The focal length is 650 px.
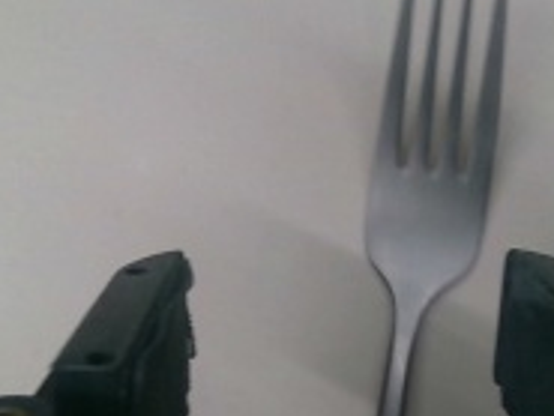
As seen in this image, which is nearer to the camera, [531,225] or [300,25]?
[531,225]

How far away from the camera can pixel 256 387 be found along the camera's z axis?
138 mm

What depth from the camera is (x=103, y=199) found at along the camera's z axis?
157mm

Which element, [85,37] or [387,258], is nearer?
[387,258]

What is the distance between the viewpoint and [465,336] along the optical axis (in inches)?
5.13

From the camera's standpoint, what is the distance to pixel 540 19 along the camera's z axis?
14.2 centimetres

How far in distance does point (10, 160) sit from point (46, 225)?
0.068ft

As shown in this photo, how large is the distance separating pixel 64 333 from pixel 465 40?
0.11m

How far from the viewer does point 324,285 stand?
140 mm

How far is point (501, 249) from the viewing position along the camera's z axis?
133 millimetres

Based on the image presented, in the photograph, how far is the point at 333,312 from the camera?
138mm

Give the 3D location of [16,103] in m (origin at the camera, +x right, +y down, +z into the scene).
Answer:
(-0.066, -0.026, 0.169)

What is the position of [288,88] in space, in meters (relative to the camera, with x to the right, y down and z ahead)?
(0.003, -0.027, 0.152)

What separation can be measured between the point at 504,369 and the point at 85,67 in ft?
0.41

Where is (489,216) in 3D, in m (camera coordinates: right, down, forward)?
(0.044, 0.002, 0.135)

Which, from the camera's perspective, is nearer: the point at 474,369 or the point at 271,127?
the point at 474,369

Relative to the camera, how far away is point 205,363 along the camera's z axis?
0.465ft

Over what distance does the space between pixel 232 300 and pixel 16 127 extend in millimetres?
73

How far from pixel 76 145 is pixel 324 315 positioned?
7.5cm

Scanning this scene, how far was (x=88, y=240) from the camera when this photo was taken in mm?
155

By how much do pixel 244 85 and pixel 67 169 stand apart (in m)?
0.05
